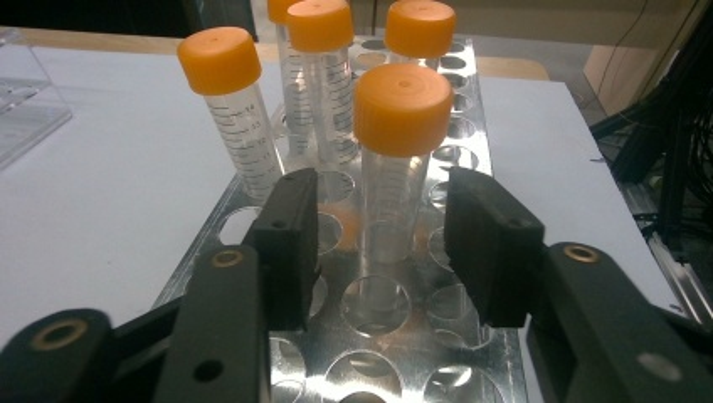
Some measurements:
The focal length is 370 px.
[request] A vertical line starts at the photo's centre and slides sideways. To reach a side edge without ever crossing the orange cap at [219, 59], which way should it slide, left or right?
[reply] right
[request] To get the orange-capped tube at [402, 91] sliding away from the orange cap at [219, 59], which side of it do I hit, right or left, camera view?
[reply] left
